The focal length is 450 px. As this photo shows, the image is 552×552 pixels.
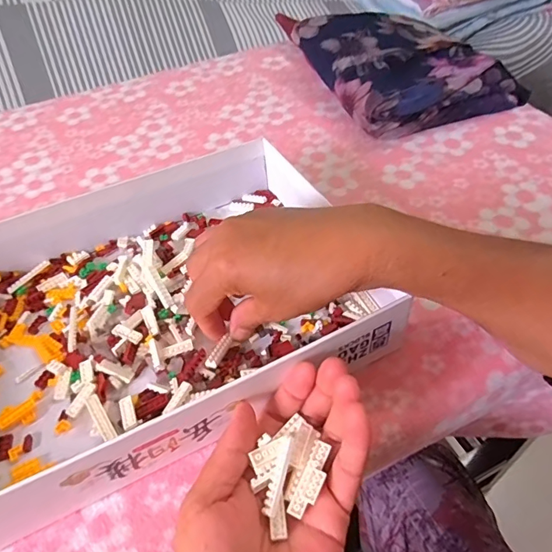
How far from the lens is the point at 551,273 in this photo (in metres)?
0.268

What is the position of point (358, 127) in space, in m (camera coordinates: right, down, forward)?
(0.098, -0.176, 0.529)

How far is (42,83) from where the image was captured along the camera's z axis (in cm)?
99.0

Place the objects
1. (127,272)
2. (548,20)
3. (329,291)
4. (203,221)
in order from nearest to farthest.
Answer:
(329,291) → (127,272) → (203,221) → (548,20)

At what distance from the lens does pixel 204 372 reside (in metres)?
0.312

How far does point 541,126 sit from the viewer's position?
504mm

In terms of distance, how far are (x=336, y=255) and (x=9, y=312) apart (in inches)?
10.97

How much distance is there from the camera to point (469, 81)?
511mm

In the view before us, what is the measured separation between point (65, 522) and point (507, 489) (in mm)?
884

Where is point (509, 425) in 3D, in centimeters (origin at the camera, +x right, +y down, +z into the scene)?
(33.4, 21.4, 63.9)

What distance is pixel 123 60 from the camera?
1.059m

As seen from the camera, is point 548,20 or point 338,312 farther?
point 548,20

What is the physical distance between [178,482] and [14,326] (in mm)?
190

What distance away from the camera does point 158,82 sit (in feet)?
2.150

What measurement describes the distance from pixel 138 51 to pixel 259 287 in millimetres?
1018

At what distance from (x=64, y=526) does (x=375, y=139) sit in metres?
0.459

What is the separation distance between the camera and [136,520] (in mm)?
260

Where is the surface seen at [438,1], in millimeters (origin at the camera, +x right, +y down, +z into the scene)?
(339, -575, 935)

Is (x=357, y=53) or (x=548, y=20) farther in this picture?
(x=548, y=20)

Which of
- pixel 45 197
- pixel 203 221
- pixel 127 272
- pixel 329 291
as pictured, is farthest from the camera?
pixel 45 197

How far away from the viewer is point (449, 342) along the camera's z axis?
0.326m

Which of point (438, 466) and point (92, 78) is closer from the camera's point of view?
point (438, 466)

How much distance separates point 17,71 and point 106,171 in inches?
26.58
